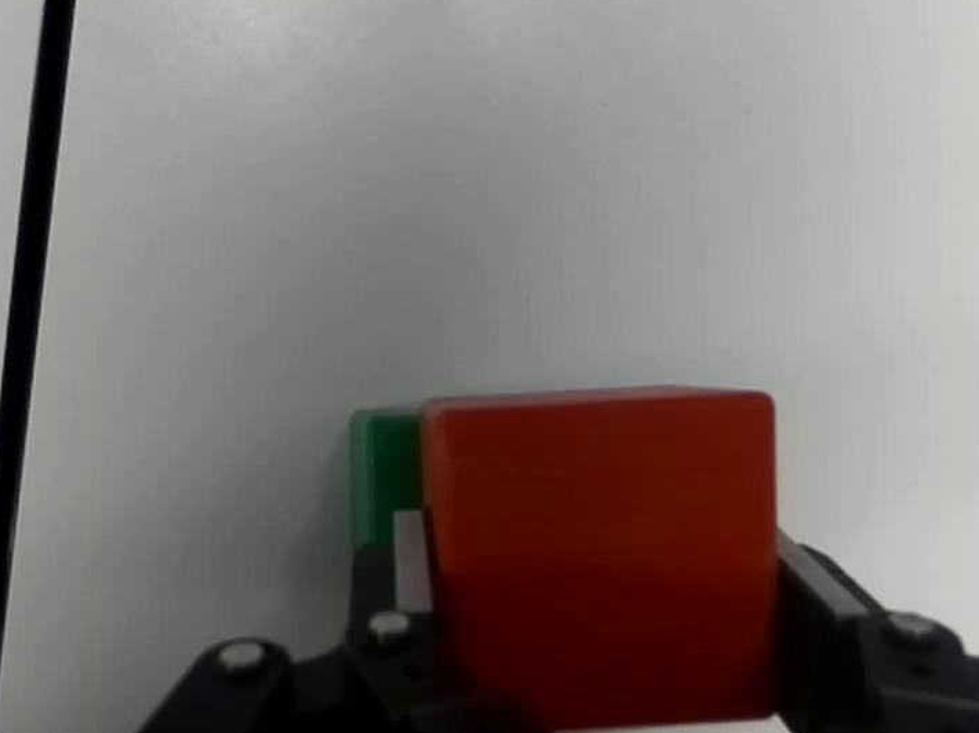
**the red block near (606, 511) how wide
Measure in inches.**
about 2.1 in

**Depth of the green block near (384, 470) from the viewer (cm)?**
about 19.6 cm

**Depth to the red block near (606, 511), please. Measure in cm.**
about 14.3 cm

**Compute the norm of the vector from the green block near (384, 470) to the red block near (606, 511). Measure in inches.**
about 2.5 in

